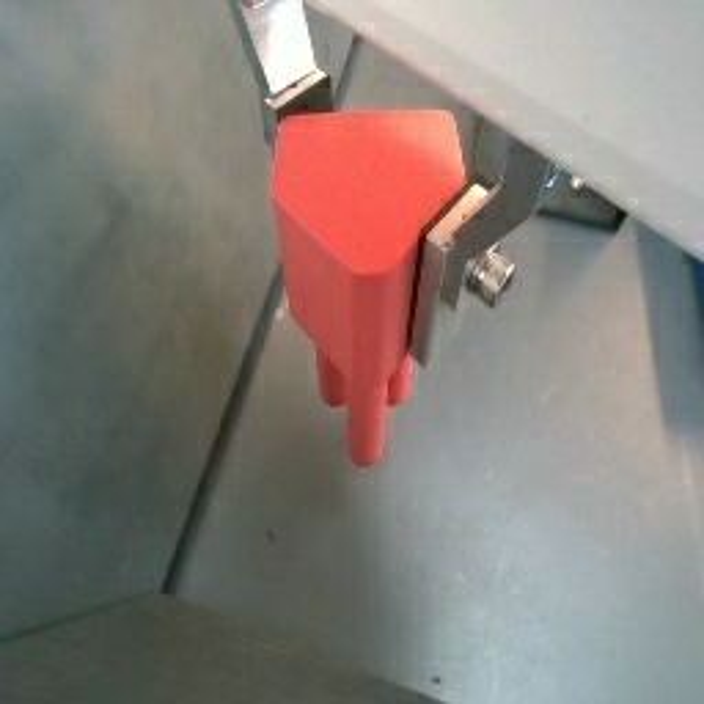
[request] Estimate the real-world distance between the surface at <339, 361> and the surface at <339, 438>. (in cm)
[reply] 10
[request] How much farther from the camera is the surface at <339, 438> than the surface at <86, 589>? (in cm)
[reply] 6
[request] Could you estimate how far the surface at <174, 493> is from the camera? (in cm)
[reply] 21
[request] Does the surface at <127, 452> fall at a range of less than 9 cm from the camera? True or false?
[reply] false
